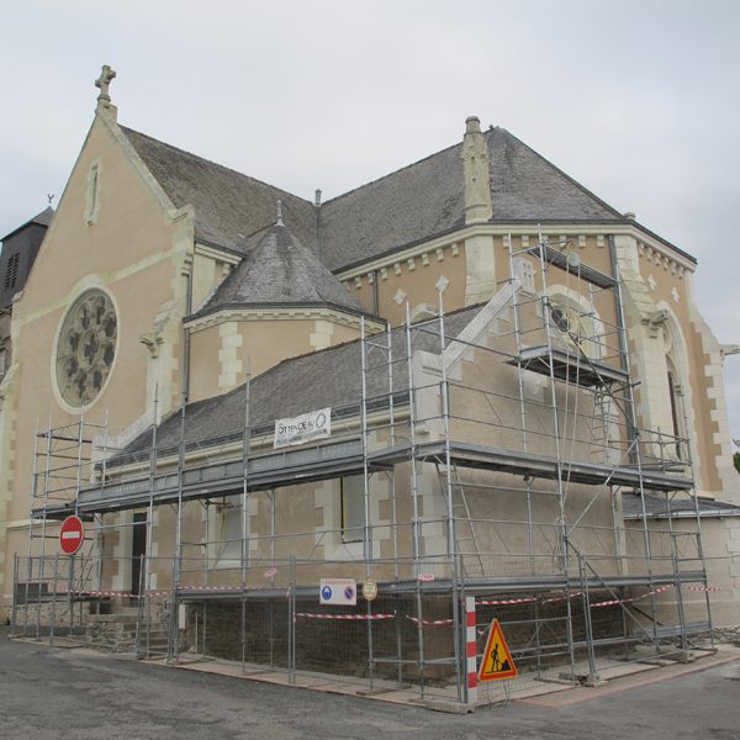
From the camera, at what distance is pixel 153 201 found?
2384 cm

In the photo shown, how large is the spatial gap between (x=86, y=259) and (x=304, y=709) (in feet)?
64.2

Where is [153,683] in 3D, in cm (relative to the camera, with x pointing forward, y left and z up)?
(1193, 305, -442)

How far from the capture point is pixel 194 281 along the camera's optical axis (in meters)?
22.3

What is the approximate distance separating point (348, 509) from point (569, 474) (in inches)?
141

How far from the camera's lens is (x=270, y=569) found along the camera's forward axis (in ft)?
46.1

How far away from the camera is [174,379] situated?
70.3 feet

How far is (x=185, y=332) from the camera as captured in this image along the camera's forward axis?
21.7m

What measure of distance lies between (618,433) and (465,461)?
6.37 meters

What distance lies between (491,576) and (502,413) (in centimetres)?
278

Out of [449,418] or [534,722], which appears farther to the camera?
[449,418]

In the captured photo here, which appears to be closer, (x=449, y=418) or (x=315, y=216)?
(x=449, y=418)

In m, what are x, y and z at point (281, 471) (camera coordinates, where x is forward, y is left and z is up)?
(13.50, 1.41, -1.62)

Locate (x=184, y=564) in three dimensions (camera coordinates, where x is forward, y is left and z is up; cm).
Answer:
(1661, 364, -381)

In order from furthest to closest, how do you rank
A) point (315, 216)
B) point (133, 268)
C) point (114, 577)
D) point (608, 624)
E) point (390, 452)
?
point (315, 216), point (133, 268), point (114, 577), point (608, 624), point (390, 452)

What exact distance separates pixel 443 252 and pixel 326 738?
53.3 ft

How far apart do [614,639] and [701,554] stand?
398 cm

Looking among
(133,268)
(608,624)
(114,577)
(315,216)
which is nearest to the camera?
(608,624)

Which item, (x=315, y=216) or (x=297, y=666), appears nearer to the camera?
(x=297, y=666)

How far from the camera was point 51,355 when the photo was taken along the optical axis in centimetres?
2680

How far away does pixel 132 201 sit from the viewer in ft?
81.1

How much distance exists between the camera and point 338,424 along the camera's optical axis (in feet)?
45.4

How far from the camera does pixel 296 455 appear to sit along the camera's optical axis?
13484 millimetres
